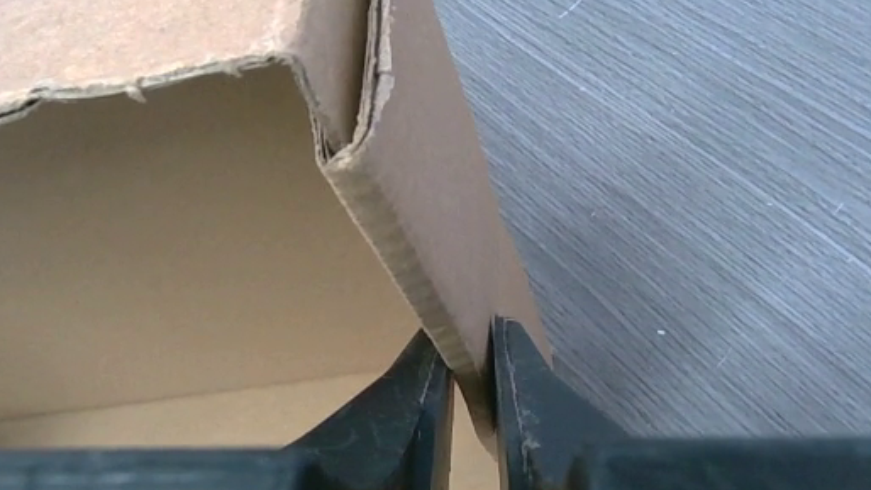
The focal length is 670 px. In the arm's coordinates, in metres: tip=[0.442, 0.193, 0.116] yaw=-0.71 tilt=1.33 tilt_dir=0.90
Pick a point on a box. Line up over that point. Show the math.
Box: pixel (219, 189)
Spot straight below the gripper: (469, 328)
Offset right in the picture ≈ -0.056 m
Offset up in the picture ≈ 0.032 m
Picture right, in the arm's axes = (cos(yaw), sin(yaw)) = (cos(-0.71), sin(-0.71)) = (0.758, -0.652)
Picture up, in the arm's axes = (-sin(yaw), cos(yaw)) = (0.652, 0.758)
Move = offset right × picture right + offset up × picture up = -0.056 × (0.758, -0.652) + 0.032 × (0.652, 0.758) = (-0.022, 0.061) m
Target = tip + move = (0.442, 0.193) + (-0.022, 0.061) = (0.420, 0.254) m
Length of the move = √((-0.022)² + 0.061²) = 0.065 m
Lined up before moving (within 0.02 m)? 0.065 ≥ 0.02, so no
